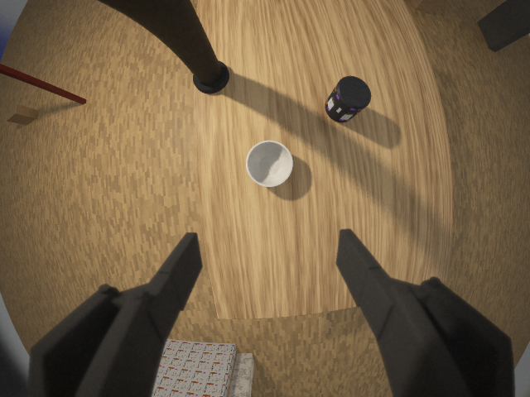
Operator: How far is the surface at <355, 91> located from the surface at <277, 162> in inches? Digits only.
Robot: 9.1
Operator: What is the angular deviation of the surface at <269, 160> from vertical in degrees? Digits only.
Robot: 89
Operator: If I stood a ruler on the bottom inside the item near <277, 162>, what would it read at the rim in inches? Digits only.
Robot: 1.8
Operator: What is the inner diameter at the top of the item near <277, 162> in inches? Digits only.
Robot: 3.5
